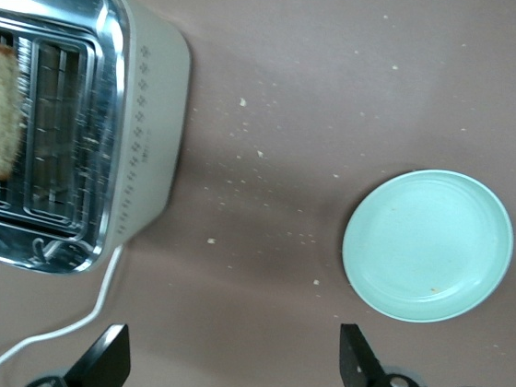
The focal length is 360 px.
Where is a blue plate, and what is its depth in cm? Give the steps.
Location: (428, 239)
Edge pixels: (343, 246), (512, 246)
Size in the image = 512 - 343 = 169 px
Actual size: about 19.9 cm
Distance from the camera = focal length * actual size / size in the image = 360 * 19.9 / 169 = 42.4 cm
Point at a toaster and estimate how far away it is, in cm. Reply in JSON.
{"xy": [104, 65], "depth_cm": 25.8}
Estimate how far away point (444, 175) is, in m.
0.417
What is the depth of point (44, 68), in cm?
27.4
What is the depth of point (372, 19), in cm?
39.8
